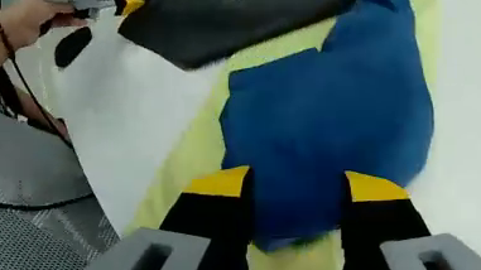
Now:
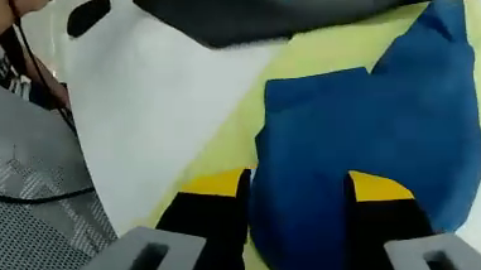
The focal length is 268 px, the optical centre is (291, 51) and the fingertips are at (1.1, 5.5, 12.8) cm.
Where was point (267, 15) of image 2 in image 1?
[236, 28]
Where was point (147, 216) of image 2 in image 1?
[136, 212]
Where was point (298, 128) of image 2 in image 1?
[254, 105]
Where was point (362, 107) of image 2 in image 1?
[311, 80]
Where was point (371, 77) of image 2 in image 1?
[321, 54]
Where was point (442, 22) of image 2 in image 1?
out of view
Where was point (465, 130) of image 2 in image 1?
[410, 86]
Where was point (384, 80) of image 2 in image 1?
[332, 54]
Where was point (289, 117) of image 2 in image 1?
[246, 98]
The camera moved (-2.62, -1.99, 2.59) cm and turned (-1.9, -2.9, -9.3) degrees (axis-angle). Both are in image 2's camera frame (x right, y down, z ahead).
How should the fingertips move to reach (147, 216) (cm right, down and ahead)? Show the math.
Match in image 1: (136, 212)
Lens distortion: too large to triangulate
Depth by eye ≈ 15.3 cm
Right of the camera ≈ -11.0 cm
Down from the camera ≈ 12.6 cm
From the fingertips = (right, down, depth) - fingertips = (-11.0, 12.6, 15.3) - (1.1, 5.5, 12.8) = (-12.1, 7.1, 2.5) cm
Between the fingers? no
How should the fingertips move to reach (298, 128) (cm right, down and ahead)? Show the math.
Match in image 1: (254, 105)
Lens distortion: small
Without the rotation = (254, 105) rotated by (1.9, 2.9, 9.3) degrees = (260, 90)
Disparity in x = 260 - 298 = -38 px
Pixels from centre = 260 - 291 = -31 px
Depth = (focal length · move right - pixels from centre · move ahead) / disparity = (268 · (-2.62) - (-31) · 2.59) / (-38) = (-702.16 - (-80.29)) / (-38) = -621.87 / (-38) = 16.4 cm
Right of the camera ≈ 0.5 cm
Down from the camera ≈ 4.9 cm
From the fingertips = (right, down, depth) - fingertips = (0.5, 4.9, 16.4) - (1.1, 5.5, 12.8) = (-0.6, -0.6, 3.6) cm
Between the fingers? no
